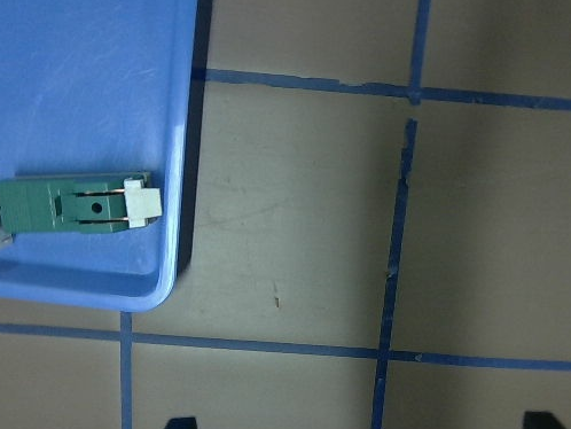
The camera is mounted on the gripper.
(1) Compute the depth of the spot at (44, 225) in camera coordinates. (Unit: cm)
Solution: It's roughly 45.1 cm from the lens.
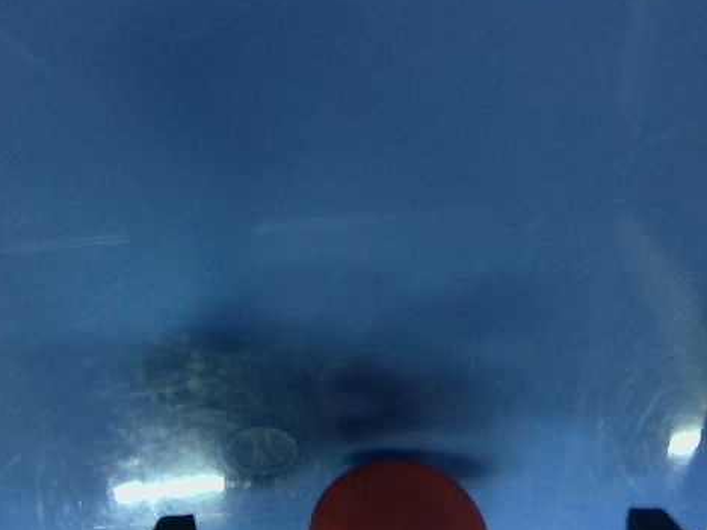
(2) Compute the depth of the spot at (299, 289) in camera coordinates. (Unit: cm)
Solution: It's roughly 13.2 cm from the lens.
